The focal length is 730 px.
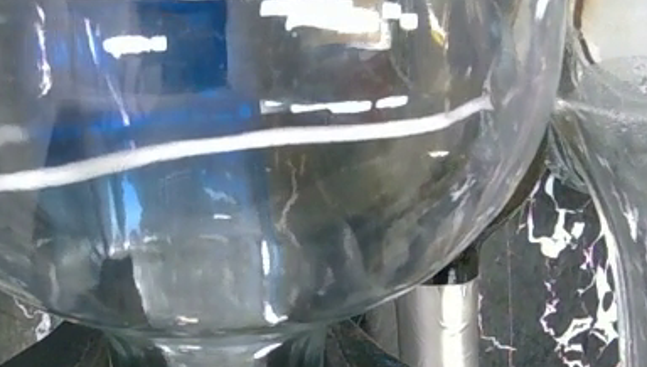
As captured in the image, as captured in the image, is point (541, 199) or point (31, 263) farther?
point (541, 199)

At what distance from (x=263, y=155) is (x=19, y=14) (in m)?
0.033

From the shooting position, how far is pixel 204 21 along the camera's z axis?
8.2cm

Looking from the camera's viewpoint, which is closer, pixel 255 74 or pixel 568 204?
pixel 255 74

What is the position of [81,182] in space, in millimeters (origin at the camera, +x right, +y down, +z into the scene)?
(-29, 0, 85)

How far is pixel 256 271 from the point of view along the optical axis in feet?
0.303

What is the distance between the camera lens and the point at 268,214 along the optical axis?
0.297 feet

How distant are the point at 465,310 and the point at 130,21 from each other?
7.67 inches

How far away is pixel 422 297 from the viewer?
0.250 m

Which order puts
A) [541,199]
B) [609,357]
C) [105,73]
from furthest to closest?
1. [609,357]
2. [541,199]
3. [105,73]

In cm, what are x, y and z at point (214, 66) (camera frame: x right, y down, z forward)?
(-1.3, -1.3, 8.3)

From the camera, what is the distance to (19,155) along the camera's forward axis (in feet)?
0.278

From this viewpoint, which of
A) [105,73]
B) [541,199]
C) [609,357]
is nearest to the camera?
[105,73]

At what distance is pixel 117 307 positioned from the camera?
9.1cm

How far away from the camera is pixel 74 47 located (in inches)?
3.18

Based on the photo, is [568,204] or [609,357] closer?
[568,204]

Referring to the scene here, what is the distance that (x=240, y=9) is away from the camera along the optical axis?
0.082 meters

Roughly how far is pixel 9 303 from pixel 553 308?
0.238 m

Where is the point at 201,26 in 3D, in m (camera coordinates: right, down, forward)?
(-0.014, -0.018, 0.082)

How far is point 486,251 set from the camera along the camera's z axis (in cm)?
32.6

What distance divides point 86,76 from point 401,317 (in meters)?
0.194

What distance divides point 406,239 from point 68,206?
4.4 centimetres
